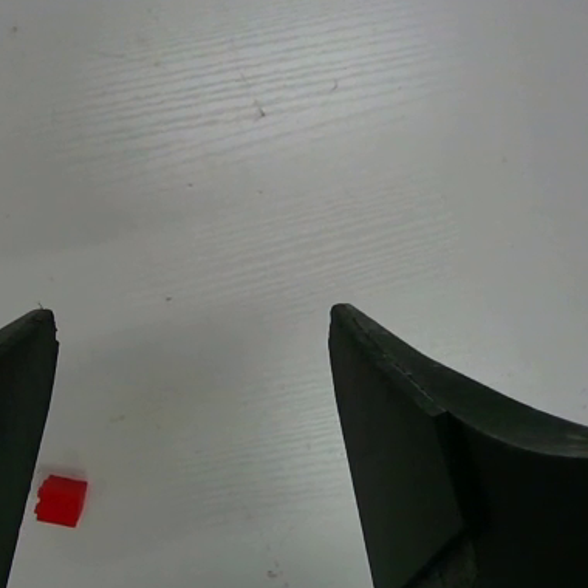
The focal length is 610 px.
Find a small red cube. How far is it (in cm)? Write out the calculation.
Position in the image: (61, 492)
Edge pixels: (38, 496), (82, 505)
Span in pixels = sqrt((82 - 38)^2 + (505 - 496)^2) = 45 px
Real span: about 2.1 cm
Depth = focal length * real span / span in pixels = 610 * 2.1 / 45 = 28.5 cm
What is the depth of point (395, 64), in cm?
29.3
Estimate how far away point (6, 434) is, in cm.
11.2
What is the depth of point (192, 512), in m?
0.301
